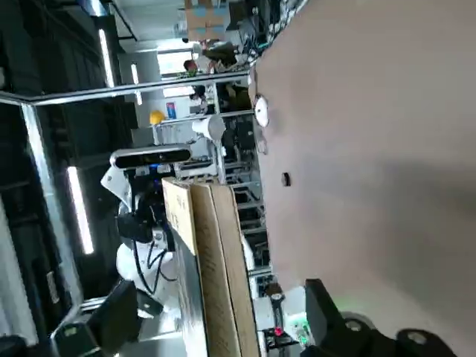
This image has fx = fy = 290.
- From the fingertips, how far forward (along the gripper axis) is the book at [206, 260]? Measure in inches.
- The book at [206, 260]: 3.2in.
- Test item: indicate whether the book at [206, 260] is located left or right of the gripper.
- Left, judging by the image.
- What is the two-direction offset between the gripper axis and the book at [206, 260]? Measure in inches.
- You'd move 0.7in left and 0.9in down.
